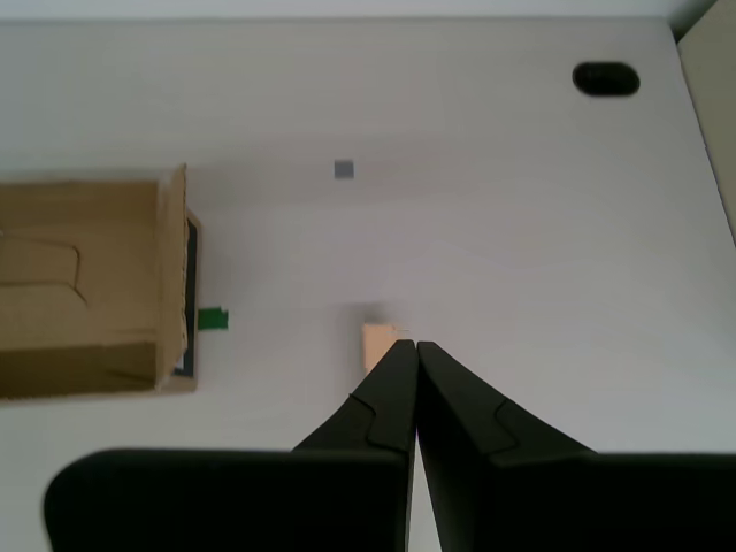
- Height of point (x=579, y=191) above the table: 0 mm.
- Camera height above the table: 513 mm.
